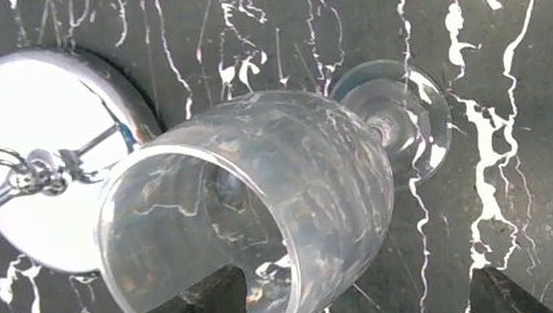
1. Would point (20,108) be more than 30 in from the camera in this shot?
No
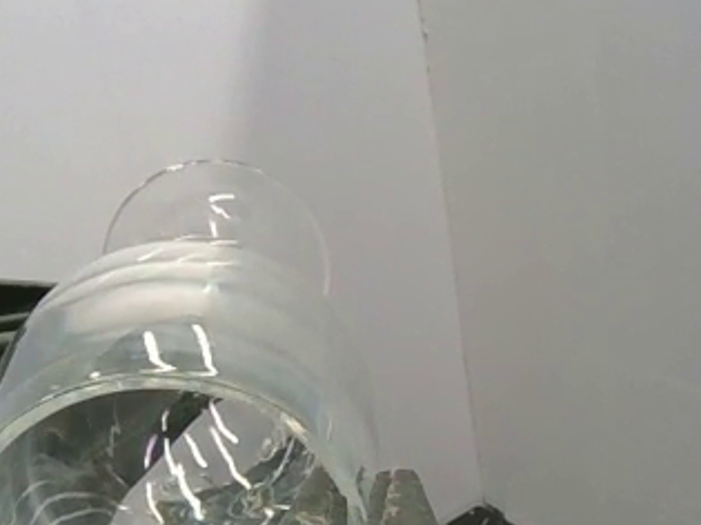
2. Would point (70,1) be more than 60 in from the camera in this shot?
No
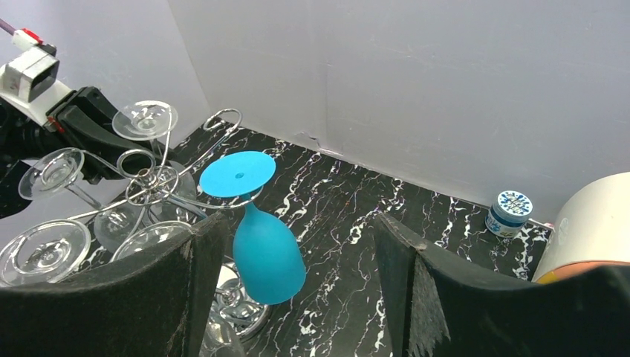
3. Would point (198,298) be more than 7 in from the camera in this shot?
No
